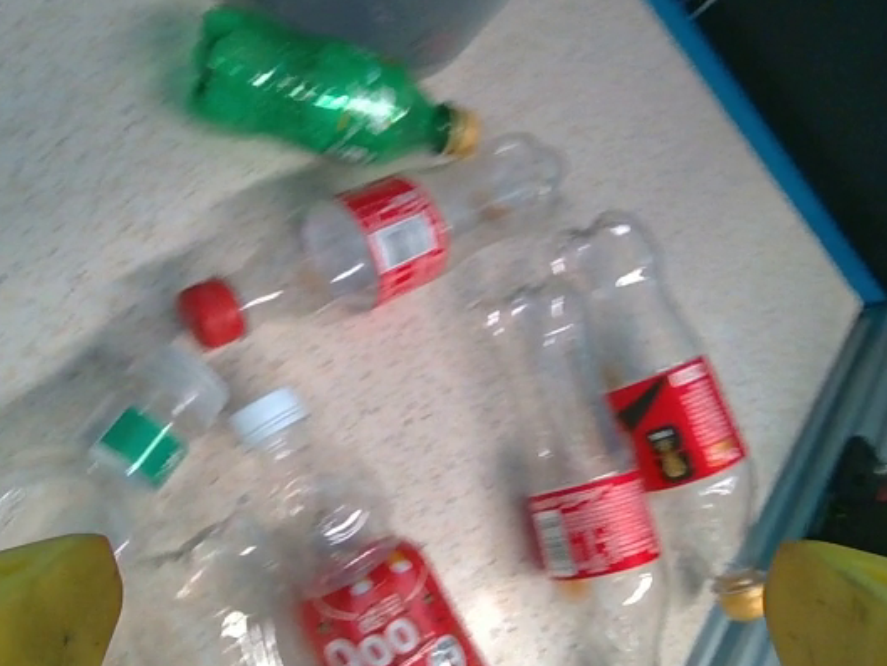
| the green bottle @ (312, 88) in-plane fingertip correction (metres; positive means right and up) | [-0.066, +0.034] |
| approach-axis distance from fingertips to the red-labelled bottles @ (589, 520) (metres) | 0.185 |
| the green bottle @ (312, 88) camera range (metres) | 0.329 |
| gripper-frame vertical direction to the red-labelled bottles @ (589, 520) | down |
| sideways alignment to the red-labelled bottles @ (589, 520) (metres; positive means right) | +0.075 |
